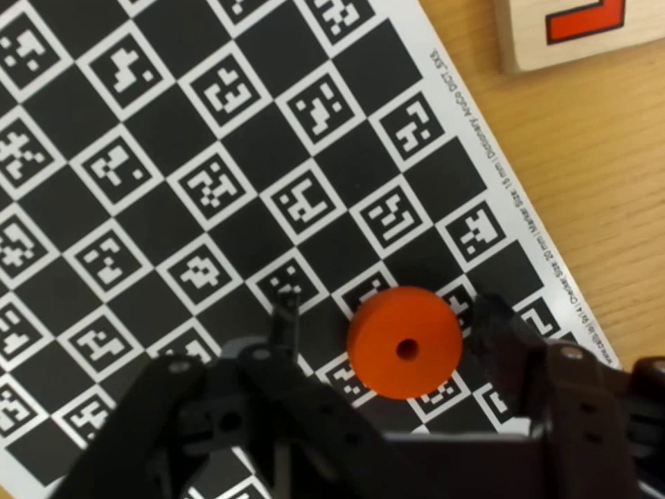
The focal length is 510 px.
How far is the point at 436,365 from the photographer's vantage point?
0.164m

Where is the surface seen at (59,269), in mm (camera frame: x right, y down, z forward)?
(-84, 6, 151)

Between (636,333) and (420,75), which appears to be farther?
(636,333)

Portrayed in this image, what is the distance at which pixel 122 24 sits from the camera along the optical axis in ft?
0.450

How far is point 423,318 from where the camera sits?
160 mm

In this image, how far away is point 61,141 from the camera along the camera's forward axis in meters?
0.142

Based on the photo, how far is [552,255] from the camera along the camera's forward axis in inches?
6.78

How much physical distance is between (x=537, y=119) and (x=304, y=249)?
8.4cm

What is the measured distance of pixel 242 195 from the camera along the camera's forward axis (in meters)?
0.153

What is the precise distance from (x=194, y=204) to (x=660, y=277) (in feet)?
0.528

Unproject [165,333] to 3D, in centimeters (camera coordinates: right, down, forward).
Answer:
(-5.4, 2.7, 16.1)

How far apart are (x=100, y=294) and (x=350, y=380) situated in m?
0.087

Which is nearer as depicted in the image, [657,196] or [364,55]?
[364,55]

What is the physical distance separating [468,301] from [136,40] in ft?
0.425

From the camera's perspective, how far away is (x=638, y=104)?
0.550 ft

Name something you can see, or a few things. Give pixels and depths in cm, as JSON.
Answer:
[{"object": "checkered board", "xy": [118, 260], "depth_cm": 15.3}, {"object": "orange circle", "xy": [404, 343], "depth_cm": 16.7}]

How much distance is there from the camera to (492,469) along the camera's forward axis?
9.0 centimetres
